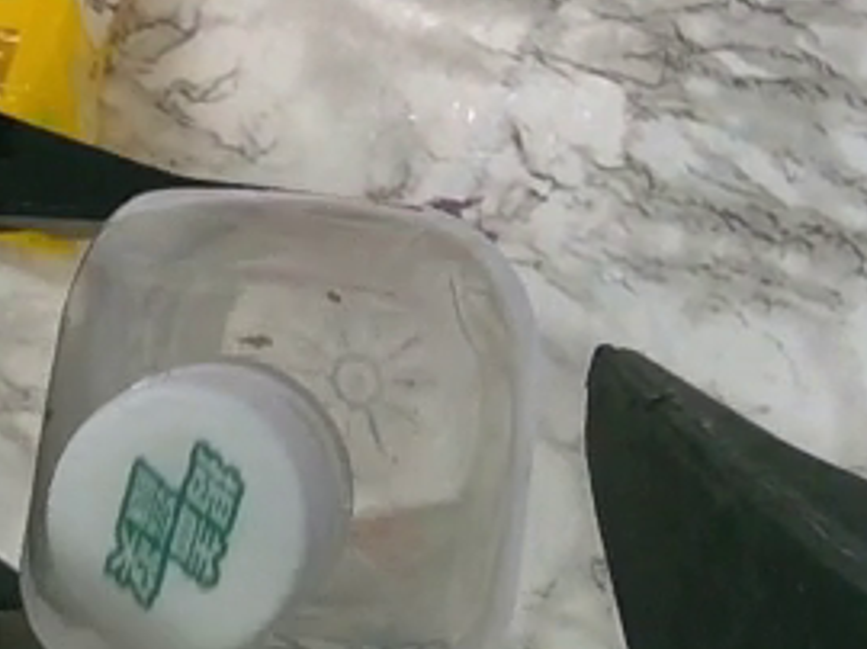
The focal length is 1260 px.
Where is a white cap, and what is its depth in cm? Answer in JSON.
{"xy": [197, 499], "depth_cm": 12.9}
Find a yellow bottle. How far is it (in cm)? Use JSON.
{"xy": [40, 24], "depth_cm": 43.1}
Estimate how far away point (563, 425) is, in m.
0.440
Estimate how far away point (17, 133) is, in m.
0.222
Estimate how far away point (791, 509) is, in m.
0.093
